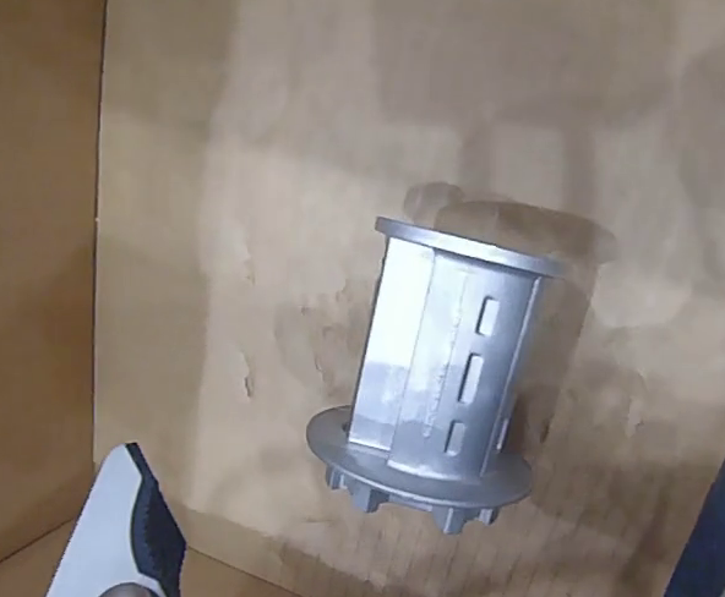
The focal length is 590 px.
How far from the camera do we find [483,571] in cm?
17.8

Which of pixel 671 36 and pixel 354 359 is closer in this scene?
pixel 671 36

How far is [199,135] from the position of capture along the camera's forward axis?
0.622 feet

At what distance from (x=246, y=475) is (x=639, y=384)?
135 millimetres

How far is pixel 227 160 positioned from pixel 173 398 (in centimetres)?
8.4

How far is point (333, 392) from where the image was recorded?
187 mm

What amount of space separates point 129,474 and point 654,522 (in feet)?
0.44

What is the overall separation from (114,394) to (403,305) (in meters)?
0.14

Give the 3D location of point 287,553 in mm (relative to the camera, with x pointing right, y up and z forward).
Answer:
(-28, -92, 209)

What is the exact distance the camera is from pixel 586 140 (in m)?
0.14

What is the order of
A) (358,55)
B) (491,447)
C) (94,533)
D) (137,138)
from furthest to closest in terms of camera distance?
(137,138) > (358,55) > (491,447) > (94,533)

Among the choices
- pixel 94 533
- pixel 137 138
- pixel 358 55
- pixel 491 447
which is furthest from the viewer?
pixel 137 138

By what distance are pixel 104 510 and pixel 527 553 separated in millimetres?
122

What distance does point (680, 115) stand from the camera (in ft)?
0.43

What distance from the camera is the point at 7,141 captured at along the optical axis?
0.18m

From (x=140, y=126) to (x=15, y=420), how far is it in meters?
0.10

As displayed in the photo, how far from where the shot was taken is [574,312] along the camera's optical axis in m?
0.15

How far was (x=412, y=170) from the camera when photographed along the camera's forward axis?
0.16m

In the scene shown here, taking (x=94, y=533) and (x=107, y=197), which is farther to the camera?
(x=107, y=197)

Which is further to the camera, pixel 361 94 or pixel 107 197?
pixel 107 197

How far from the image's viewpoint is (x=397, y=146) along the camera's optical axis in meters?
0.16

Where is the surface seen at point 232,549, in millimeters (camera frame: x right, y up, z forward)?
(-49, -94, 219)

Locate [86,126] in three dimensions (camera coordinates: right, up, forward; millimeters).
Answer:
(-83, 50, 200)
